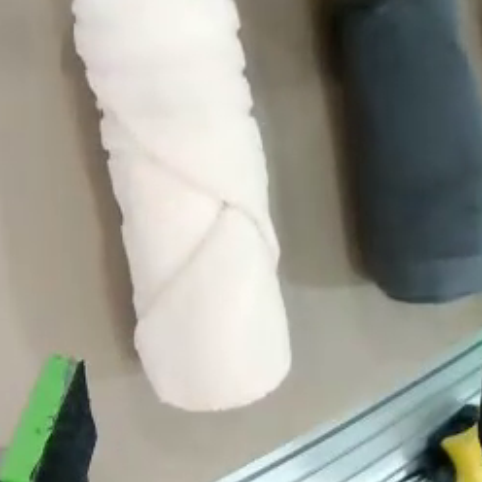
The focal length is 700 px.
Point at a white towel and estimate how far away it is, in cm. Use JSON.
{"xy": [154, 12], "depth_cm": 28.7}
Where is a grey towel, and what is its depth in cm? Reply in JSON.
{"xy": [418, 125], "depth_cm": 39.6}
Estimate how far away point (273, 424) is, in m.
0.412
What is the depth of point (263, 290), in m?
0.320
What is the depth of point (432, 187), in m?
0.399
